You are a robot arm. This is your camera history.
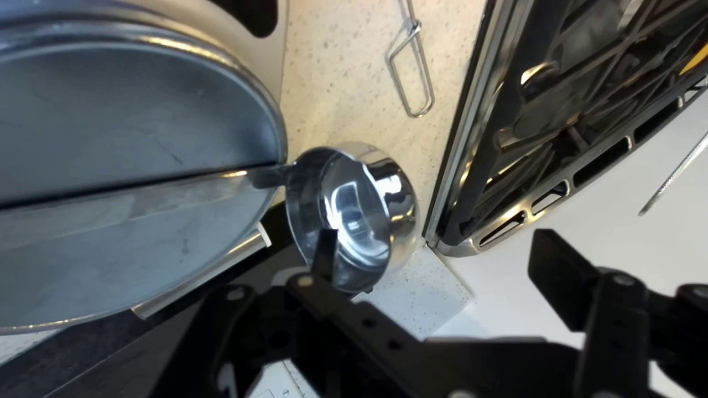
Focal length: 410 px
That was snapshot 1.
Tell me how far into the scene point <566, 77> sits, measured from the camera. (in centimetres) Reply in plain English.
Maybe 33.2 centimetres.

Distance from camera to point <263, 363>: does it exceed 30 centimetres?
no

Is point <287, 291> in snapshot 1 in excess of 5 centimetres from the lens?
yes

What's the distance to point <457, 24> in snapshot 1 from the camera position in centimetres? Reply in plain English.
Depth: 25.9 centimetres.

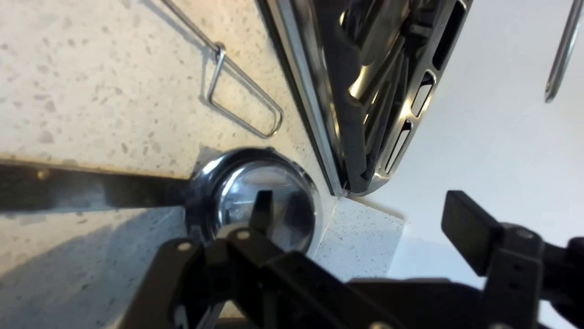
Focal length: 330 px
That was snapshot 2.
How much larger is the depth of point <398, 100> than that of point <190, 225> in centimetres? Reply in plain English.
Point <398, 100> sits 28.6 centimetres further back.

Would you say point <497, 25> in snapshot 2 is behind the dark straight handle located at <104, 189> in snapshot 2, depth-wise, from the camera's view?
yes

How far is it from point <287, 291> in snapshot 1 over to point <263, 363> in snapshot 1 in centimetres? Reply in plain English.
~2.2 centimetres

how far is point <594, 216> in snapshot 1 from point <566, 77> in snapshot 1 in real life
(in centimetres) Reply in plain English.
About 38.9 centimetres.

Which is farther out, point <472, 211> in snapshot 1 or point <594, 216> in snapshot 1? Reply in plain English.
Probably point <594, 216> in snapshot 1.

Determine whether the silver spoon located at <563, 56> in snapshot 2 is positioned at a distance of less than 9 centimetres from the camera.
no

